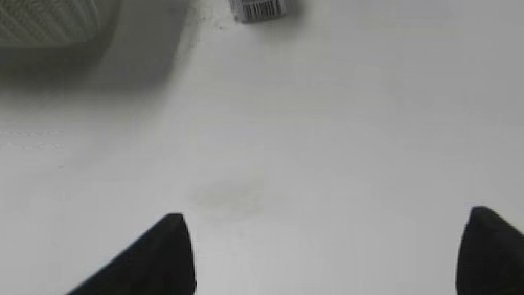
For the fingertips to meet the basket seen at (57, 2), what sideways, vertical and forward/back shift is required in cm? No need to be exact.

17 centimeters left, 2 centimeters up, 26 centimeters forward.

